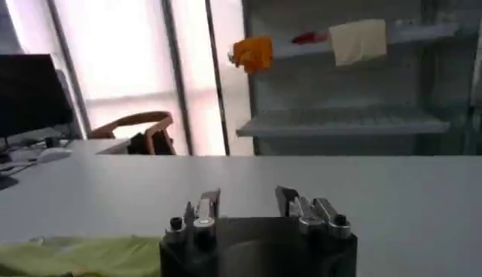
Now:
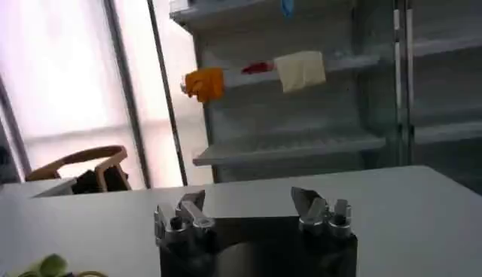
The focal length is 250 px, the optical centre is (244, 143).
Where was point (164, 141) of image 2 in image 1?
[208, 110]
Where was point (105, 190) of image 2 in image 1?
[153, 154]
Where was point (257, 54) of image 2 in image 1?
[309, 22]
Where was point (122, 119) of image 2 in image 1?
[169, 86]
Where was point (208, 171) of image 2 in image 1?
[250, 142]
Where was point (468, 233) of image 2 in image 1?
out of view
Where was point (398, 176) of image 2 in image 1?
[465, 166]
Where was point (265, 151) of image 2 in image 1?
[310, 127]
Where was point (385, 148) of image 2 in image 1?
[448, 133]
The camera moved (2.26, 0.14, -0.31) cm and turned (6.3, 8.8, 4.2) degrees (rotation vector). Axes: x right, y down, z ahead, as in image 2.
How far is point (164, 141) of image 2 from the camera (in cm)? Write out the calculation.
Same point in image 1: (208, 110)
Lens distortion: small
Without the rotation = (208, 110) rotated by (-6.3, -8.8, -4.2) degrees = (167, 141)
Parallax in x = 167 - 164 = 3 px, too small to triangulate
Depth ~ 192.9 cm
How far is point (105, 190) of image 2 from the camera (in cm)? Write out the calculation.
Same point in image 1: (153, 154)
Lens distortion: small
Without the rotation = (153, 154) rotated by (-6.3, -8.8, -4.2) degrees = (107, 192)
Parallax in x = 107 - 105 = 2 px, too small to triangulate
Depth ~ 157.5 cm
